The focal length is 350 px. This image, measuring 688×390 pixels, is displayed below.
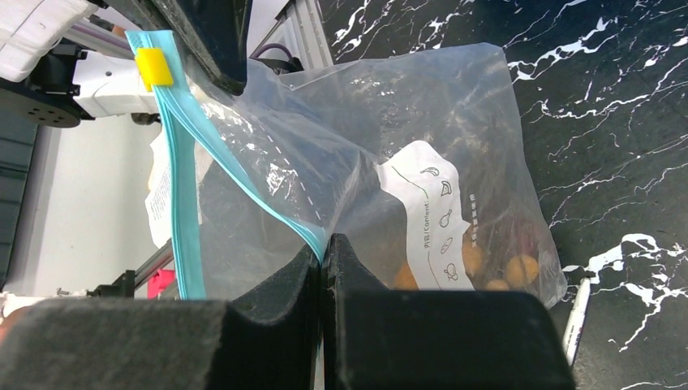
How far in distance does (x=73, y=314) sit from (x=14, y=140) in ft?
8.126

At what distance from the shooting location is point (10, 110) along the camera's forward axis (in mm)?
394

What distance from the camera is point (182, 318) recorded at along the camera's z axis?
0.109ft

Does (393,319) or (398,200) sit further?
(398,200)

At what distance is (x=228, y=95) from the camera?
0.465ft

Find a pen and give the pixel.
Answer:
[577, 309]

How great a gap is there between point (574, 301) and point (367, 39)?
42.4 centimetres

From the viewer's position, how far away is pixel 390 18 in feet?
1.627

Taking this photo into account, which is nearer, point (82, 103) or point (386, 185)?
point (386, 185)

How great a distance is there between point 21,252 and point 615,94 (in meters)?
2.344

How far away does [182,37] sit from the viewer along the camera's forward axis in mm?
142

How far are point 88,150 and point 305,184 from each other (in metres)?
2.347

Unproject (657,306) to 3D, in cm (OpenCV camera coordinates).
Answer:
(22.9, 7.9, 25.4)

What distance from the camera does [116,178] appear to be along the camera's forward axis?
2.014 meters

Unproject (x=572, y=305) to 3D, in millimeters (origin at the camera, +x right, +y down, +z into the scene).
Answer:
(188, 88, 288)

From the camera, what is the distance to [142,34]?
13.1cm

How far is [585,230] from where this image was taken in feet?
0.961

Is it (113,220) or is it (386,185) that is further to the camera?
(113,220)

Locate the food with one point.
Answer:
(519, 268)
